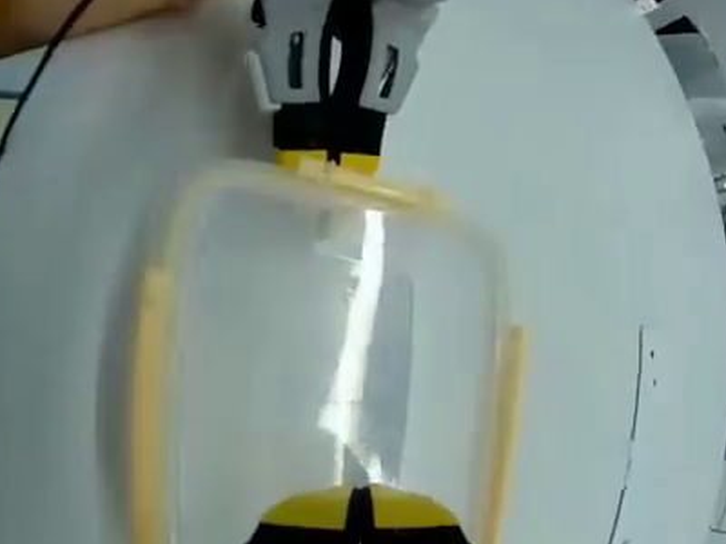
Question: In this picture, how far from the camera is the lid at column 320, row 345?
Answer: 19.8 centimeters.

Question: what's the real distance pixel column 592, row 494 to the lid at column 320, row 345
Answer: 30.3 centimeters.

Question: Next: pixel column 592, row 494 or pixel column 358, row 220, which is closer to the camera?
Answer: Pixel column 358, row 220.

Question: Give the range difference of pixel column 619, row 229 relative to pixel column 403, row 126.
Answer: 9.9 centimeters.

Question: Order pixel column 95, row 367 and pixel column 587, row 443 by distance to the camera: which is closest?
Answer: Pixel column 95, row 367.

